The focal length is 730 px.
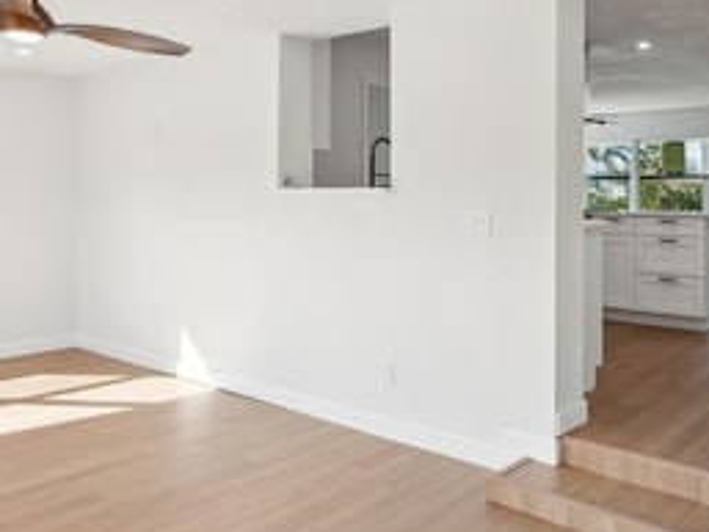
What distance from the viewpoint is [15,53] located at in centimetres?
573

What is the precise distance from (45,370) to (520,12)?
478 cm

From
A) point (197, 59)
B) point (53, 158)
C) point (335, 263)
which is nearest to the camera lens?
point (335, 263)

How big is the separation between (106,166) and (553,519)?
4.88m

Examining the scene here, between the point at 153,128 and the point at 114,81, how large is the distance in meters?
0.75

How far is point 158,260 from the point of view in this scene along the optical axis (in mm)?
6056

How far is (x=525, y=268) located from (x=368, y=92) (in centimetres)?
270

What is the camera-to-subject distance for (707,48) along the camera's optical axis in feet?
19.6

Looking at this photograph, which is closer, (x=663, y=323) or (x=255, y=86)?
(x=255, y=86)

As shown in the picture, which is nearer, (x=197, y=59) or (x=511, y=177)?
(x=511, y=177)

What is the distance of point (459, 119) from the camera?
387 cm

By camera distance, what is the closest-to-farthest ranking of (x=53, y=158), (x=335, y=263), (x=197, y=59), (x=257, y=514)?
(x=257, y=514) < (x=335, y=263) < (x=197, y=59) < (x=53, y=158)

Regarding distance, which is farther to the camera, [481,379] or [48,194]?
[48,194]

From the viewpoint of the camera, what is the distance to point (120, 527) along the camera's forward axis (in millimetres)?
3399

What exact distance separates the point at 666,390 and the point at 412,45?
2.53 m

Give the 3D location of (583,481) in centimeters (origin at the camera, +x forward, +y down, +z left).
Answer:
(345, 97, -107)

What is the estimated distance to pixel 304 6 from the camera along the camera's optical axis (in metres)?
4.15

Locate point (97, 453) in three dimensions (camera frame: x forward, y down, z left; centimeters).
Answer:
(430, 100, 140)

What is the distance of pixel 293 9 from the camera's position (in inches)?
166

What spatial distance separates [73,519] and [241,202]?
2434 millimetres

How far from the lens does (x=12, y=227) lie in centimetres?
667

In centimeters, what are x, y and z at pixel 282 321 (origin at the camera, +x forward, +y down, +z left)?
(506, 34, 46)

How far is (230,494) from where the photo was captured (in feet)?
12.2
